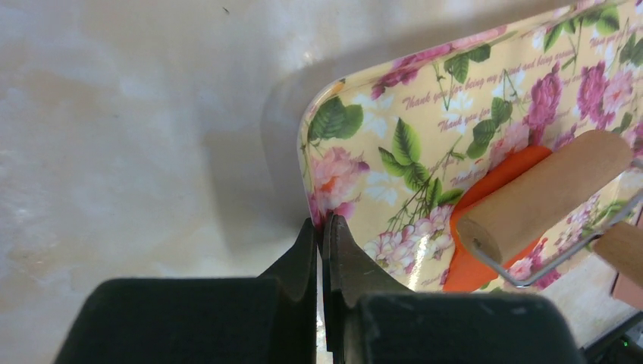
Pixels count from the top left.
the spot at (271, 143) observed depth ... 0.13 metres
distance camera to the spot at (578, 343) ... 0.43 metres
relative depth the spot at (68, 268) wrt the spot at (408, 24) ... -0.02 metres
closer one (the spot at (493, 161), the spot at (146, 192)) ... the spot at (146, 192)
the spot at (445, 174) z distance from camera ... 0.17 metres
